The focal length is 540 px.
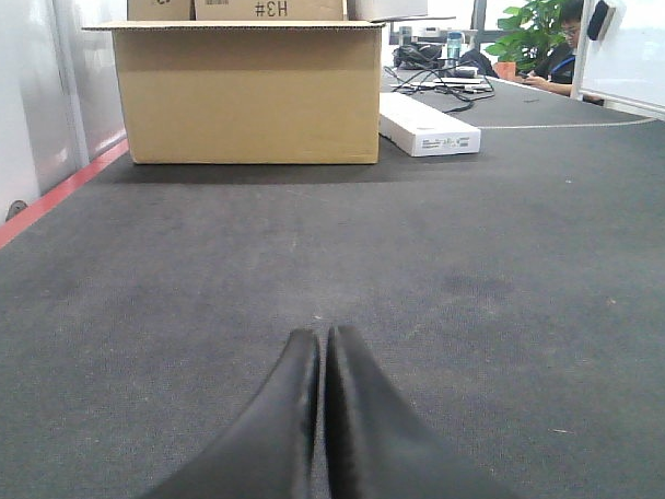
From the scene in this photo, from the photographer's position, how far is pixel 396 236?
26.23 inches

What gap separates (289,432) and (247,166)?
934mm

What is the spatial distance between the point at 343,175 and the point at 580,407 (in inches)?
24.05

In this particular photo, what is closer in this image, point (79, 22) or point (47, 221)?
point (47, 221)

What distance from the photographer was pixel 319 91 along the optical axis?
3.055ft

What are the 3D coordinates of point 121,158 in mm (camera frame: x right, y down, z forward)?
(-405, -176, 1035)

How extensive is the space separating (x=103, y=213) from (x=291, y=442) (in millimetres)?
743

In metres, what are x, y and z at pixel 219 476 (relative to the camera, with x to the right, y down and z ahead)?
(-0.013, 0.027, 0.065)

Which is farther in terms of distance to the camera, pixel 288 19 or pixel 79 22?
pixel 79 22

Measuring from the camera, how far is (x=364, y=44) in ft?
2.939

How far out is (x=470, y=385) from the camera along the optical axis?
40.2 centimetres

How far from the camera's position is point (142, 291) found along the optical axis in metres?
0.536

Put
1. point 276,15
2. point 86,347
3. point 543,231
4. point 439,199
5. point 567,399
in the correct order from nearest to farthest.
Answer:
1. point 567,399
2. point 86,347
3. point 543,231
4. point 439,199
5. point 276,15

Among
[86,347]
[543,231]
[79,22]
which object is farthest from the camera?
[79,22]

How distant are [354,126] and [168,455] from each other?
72.5 centimetres

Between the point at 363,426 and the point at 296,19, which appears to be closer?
the point at 363,426

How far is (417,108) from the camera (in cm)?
127.2

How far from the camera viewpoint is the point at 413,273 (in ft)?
1.880

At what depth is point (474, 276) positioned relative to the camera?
1.860ft

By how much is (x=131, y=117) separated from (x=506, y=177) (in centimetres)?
65.2

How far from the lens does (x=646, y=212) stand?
0.745 m

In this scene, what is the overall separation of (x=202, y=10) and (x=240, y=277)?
571 mm

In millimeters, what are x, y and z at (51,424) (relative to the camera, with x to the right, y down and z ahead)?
(-186, 116, 365)
